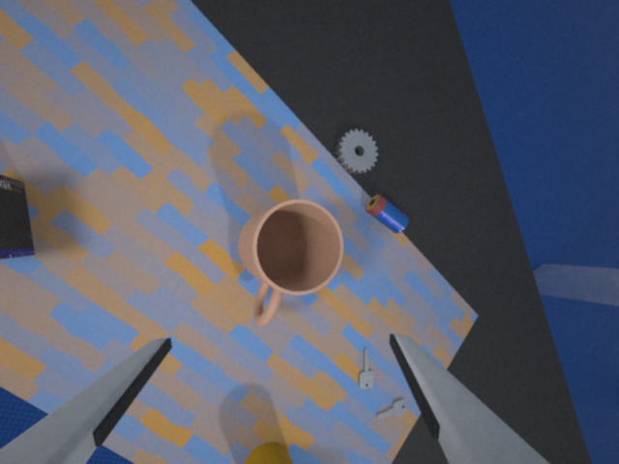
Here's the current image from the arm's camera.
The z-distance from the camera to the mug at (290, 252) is 13.1 in.
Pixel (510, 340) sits 18.2 in from the camera.
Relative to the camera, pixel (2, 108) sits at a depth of 9.8 in.
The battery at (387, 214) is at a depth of 14.0 in.
